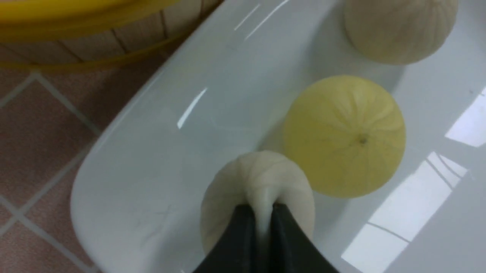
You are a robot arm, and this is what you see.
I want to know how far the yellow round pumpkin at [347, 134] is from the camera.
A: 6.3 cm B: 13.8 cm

B

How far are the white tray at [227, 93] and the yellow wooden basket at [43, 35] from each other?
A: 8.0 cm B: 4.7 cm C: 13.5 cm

A

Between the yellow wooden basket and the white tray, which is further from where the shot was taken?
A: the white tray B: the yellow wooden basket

A

